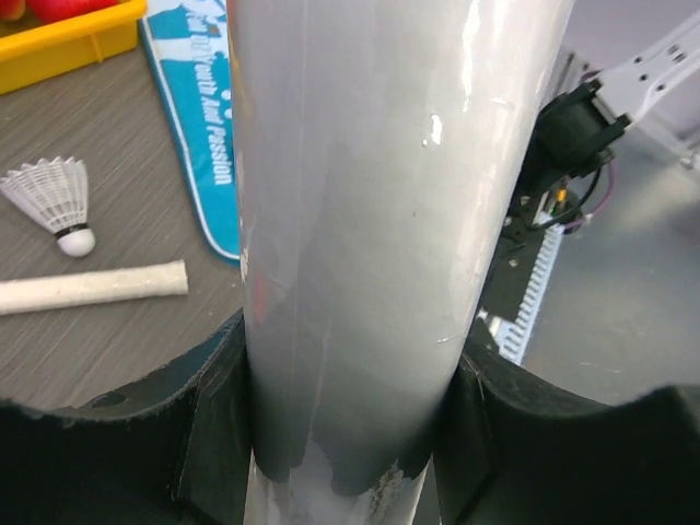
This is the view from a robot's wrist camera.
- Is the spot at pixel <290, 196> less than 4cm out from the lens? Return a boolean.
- False
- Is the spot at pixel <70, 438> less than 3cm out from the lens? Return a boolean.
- False
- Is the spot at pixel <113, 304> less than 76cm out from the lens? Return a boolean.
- True
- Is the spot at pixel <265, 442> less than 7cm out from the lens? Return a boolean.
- False
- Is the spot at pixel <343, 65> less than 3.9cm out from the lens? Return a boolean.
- False
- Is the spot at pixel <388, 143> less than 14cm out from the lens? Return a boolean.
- True
